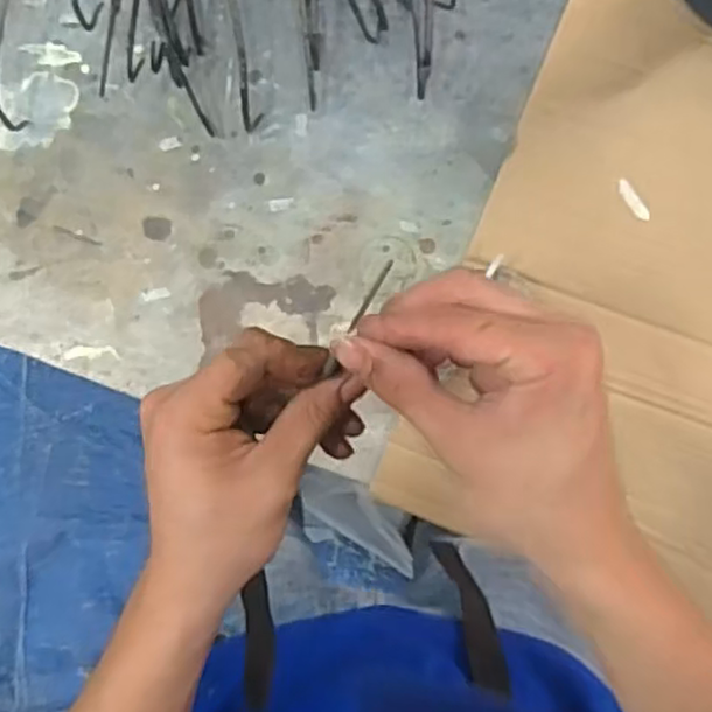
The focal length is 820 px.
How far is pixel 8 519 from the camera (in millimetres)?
1471

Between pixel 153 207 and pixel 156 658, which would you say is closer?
pixel 156 658

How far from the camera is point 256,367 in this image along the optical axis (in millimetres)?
345

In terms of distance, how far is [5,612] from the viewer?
57.99 inches

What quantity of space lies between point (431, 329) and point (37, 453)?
1304 mm

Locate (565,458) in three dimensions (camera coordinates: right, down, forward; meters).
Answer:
(0.075, 0.038, 0.328)

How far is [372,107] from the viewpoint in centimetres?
85.6

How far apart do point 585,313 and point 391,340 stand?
596mm

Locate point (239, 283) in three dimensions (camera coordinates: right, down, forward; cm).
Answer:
(-12.9, -8.0, 87.7)

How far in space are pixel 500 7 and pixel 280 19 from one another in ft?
0.72

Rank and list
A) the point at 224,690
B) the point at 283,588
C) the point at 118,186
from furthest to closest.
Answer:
the point at 118,186, the point at 283,588, the point at 224,690

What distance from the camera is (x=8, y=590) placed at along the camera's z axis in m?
1.47

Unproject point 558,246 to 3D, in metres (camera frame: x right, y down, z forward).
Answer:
(0.199, -0.113, 0.883)

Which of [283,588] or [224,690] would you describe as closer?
[224,690]

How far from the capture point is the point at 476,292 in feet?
1.13

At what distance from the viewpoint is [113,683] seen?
0.36 m

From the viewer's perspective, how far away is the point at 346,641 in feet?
1.78

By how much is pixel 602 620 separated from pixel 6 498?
135.1 centimetres

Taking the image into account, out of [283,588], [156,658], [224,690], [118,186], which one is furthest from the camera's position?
[118,186]

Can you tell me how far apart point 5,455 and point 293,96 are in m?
0.95

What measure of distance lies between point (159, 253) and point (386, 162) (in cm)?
26.0

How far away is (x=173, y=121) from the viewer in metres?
0.85

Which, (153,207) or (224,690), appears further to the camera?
(153,207)
